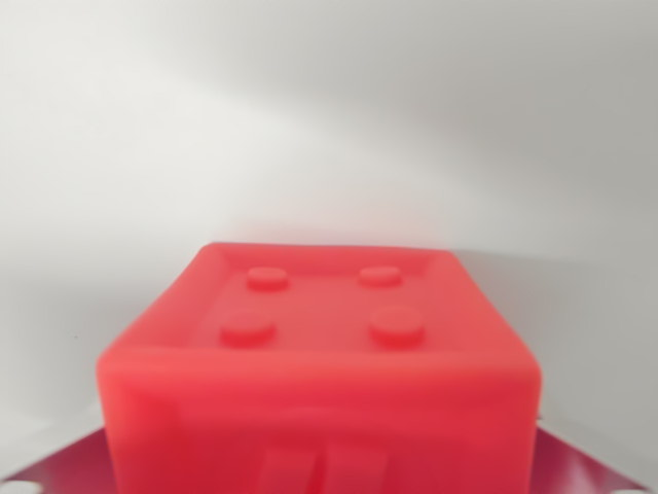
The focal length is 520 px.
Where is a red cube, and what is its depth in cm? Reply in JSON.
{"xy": [298, 369], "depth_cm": 6.4}
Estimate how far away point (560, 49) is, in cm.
9.9
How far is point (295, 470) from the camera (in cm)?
6.6
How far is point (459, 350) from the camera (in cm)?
6.9
